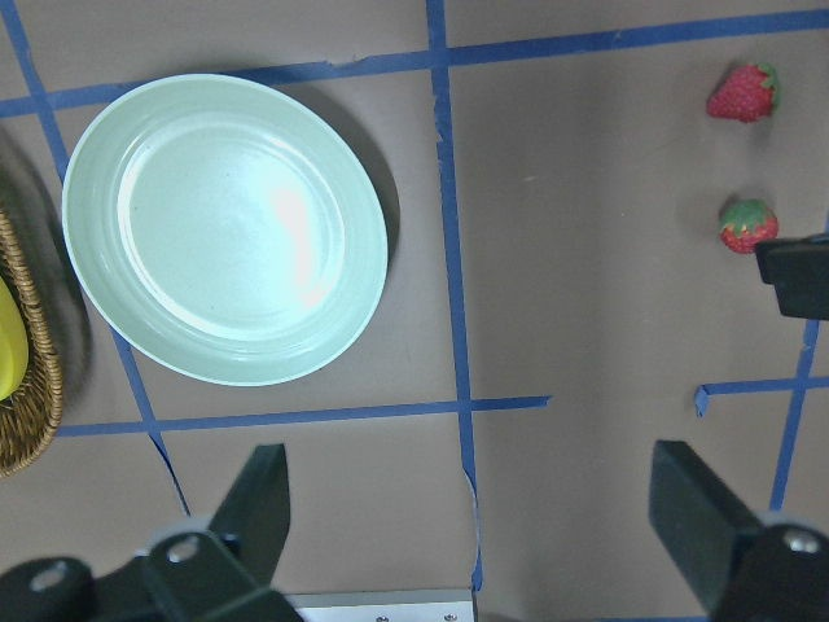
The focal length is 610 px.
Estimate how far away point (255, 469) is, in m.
0.13
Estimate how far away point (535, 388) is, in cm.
43.1
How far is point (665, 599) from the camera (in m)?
0.52
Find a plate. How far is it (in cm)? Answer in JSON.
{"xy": [196, 195], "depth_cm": 37.1}
